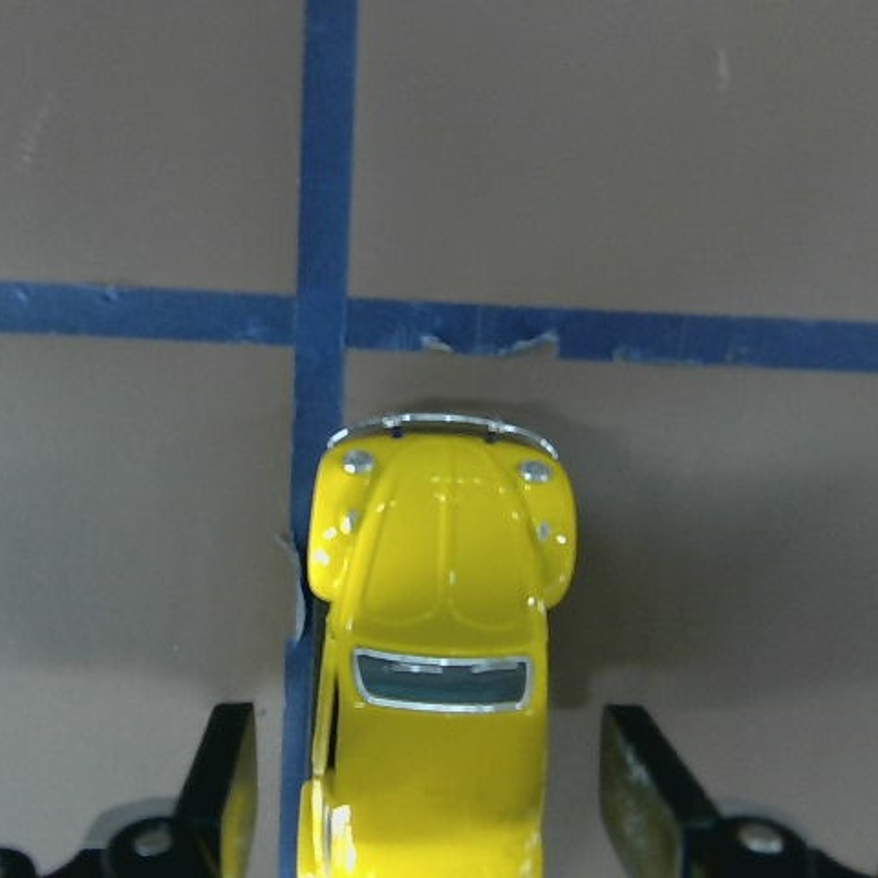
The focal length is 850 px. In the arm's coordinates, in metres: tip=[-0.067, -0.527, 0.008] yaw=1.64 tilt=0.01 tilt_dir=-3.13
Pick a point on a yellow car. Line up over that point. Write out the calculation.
Yellow car: pixel (443, 569)
Spot straight below the gripper: (425, 746)
Offset right in the picture ≈ 0.003 m
Offset up in the picture ≈ 0.037 m
Picture right, in the arm's axes = (cos(yaw), sin(yaw)) = (cos(1.64), sin(1.64)) = (-0.069, 0.998)
Picture up, in the arm's axes = (-sin(yaw), cos(yaw)) = (-0.998, -0.069)
Move = offset right × picture right + offset up × picture up = 0.003 × (-0.069, 0.998) + 0.037 × (-0.998, -0.069) = (-0.037, 0.000) m
Target = tip + move = (-0.067, -0.527) + (-0.037, 0.000) = (-0.104, -0.527) m
Length of the move = √((-0.037)² + 0.000²) = 0.037 m
Lined up before the move (within 0.02 m)? 0.037 ≥ 0.02, so no
